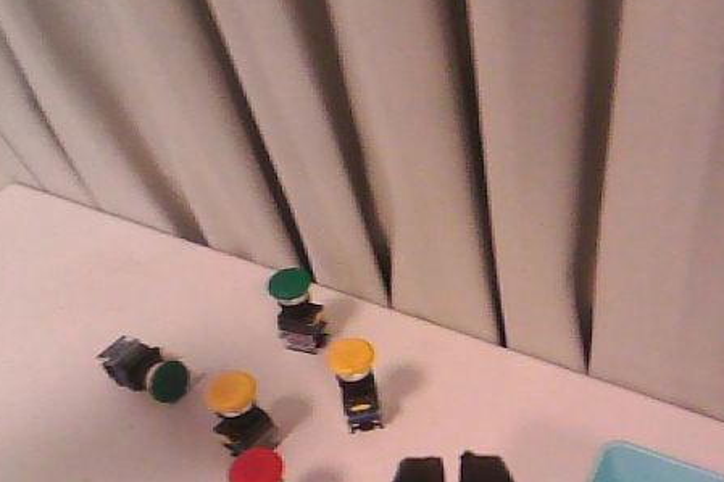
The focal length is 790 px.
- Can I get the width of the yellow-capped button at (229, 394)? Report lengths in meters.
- Just about 0.039 meters.
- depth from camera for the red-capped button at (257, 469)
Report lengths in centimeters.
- Estimated at 55.4 centimeters.
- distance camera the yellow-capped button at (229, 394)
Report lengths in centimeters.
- Maybe 60.6 centimeters.
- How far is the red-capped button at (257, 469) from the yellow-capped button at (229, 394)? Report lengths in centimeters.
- Somewhere around 7.8 centimeters.
